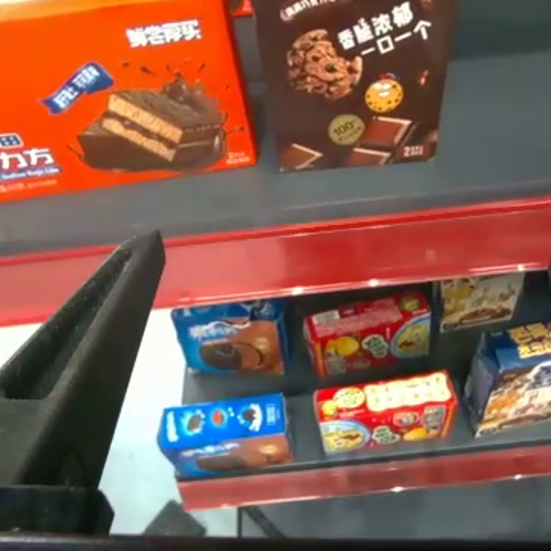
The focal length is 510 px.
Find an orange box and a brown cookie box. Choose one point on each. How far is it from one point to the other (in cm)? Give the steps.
Orange box: pixel (60, 97), depth ≈ 16.6 cm
Brown cookie box: pixel (355, 52), depth ≈ 15.5 cm
Offset across the image ≈ 9.7 cm
Depth offset = 16.6 - 15.5 = 1.1 cm
Total distance = √(offset across the image² + depth offset²) = √(9.7² + 1.1²) = 9.8 cm
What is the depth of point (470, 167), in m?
0.190
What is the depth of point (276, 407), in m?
0.385
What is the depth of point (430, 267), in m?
0.185
